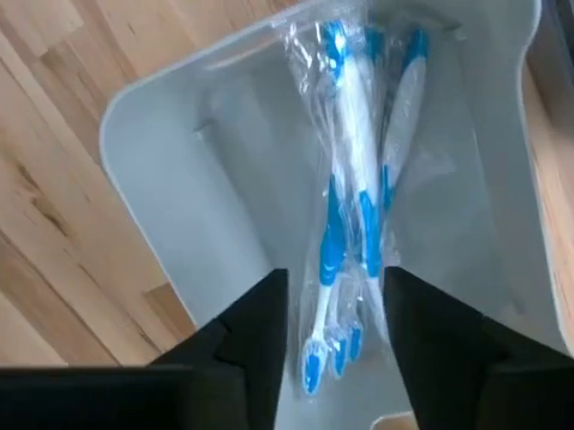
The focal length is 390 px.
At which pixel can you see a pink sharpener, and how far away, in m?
No pink sharpener in this image.
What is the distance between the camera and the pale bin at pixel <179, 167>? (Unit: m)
Around 0.170 meters.
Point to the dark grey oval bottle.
Not found.
